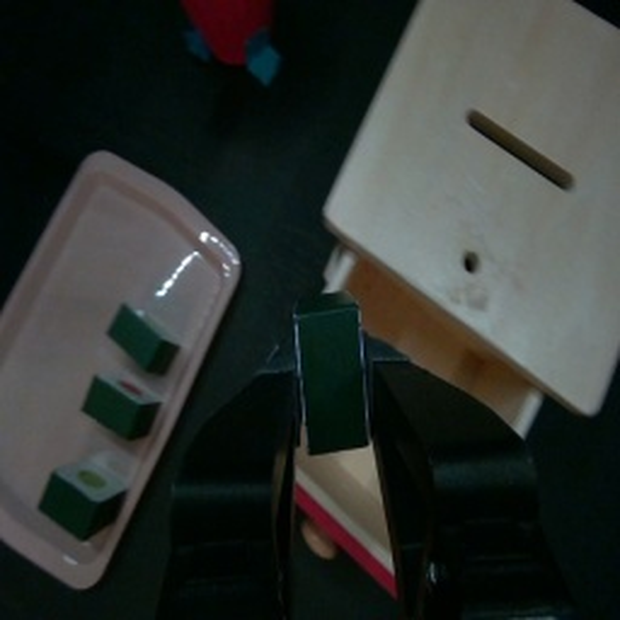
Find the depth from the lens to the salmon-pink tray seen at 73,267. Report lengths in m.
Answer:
~0.302 m.
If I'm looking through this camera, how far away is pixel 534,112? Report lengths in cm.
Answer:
~20.0 cm.
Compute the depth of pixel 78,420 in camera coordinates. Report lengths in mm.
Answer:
~284 mm.
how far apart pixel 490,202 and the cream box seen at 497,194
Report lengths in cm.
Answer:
~0.5 cm.
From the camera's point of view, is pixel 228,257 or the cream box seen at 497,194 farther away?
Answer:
Pixel 228,257.
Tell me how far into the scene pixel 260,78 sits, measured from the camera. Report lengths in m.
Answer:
~0.322 m.
